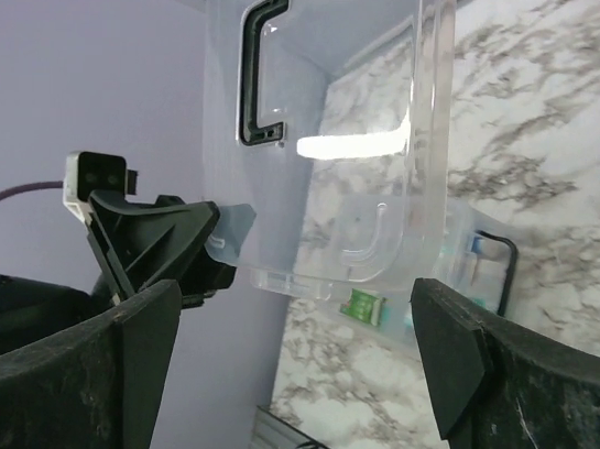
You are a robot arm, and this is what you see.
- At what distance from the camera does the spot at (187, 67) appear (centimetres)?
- Depth: 83.9cm.
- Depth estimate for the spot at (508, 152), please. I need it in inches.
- I'd say 20.8in.
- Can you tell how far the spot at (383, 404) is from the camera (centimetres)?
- Looks like 59.5cm.
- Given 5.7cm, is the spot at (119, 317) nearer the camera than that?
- Nope
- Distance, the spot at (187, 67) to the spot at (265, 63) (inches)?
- My estimate is 26.2in.
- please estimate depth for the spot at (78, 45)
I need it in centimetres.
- Looks like 74.4cm.
